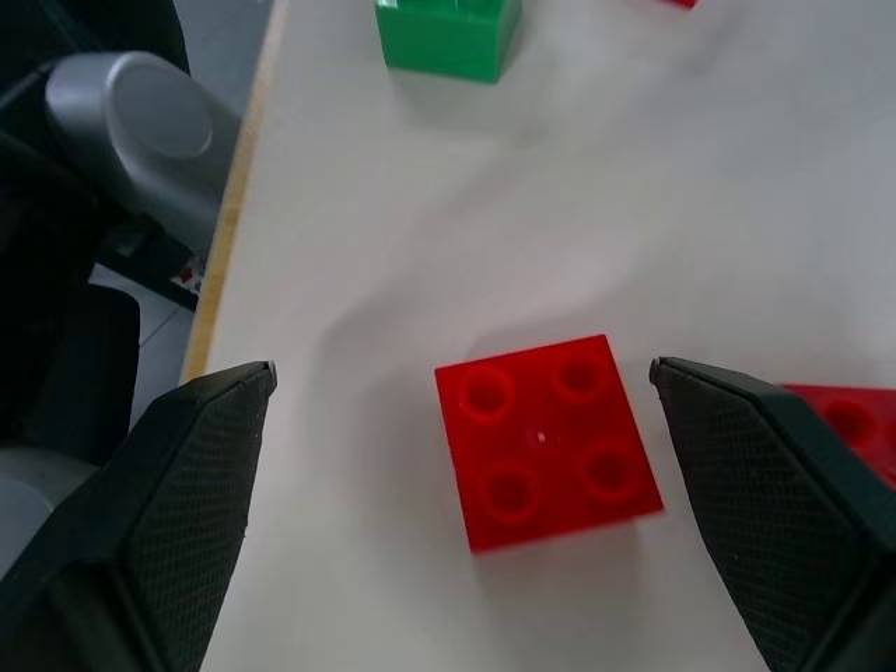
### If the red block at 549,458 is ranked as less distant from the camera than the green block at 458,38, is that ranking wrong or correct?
correct

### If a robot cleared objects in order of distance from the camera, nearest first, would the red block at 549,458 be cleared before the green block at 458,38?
yes

